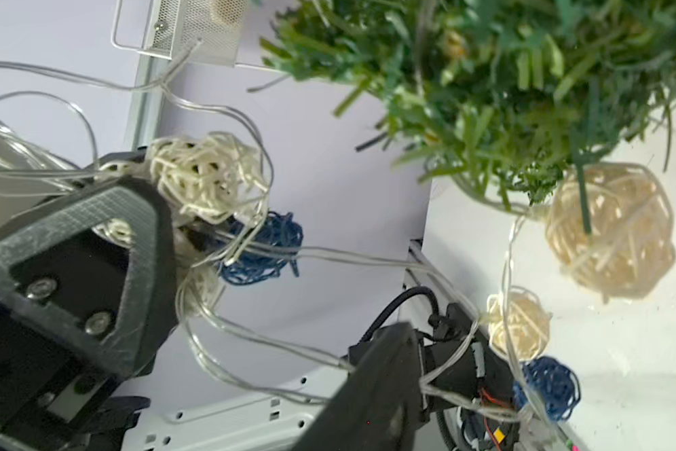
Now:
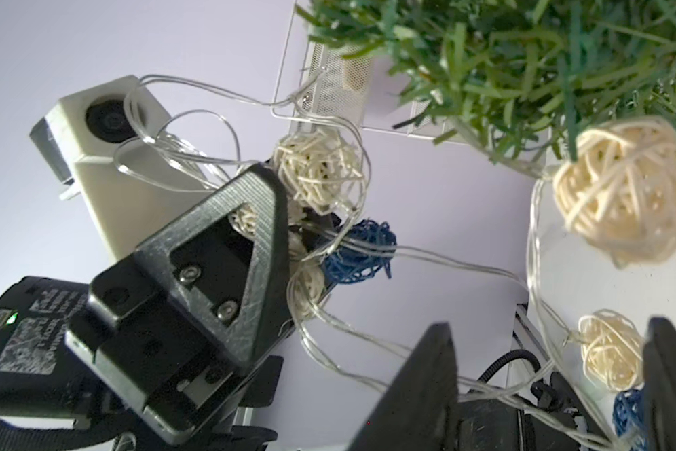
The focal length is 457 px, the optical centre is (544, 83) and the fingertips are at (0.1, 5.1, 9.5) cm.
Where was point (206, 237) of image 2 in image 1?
[61, 248]
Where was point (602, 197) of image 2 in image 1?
[605, 252]
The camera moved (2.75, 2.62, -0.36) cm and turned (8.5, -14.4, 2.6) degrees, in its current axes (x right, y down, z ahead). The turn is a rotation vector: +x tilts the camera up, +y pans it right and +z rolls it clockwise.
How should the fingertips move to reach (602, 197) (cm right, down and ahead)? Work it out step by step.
In image 1: (605, 252)
Lens distortion: small
Without the rotation = (605, 252) rotated by (-8.5, 14.4, -2.6) degrees = (749, 345)
Parallax in y = 345 − 197 = 148 px
Pixels from centre = 345 − 83 = 262 px
Depth = (focal length × move down − pixels from centre × move ahead) ÷ parallax = (457 × 2.62 − 262 × (-0.36)) ÷ 148 = (1197.34 − (-94.32)) ÷ 148 = 1291.66 ÷ 148 = 8.7 cm
Right of the camera ≈ 1.1 cm
Down from the camera ≈ 2.0 cm
From the fingertips = (right, down, depth) − fingertips = (1.1, 2.0, 8.7) − (0.1, 5.1, 9.5) = (1.0, -3.1, -0.8) cm
Would closing now pinch that exact spot? no
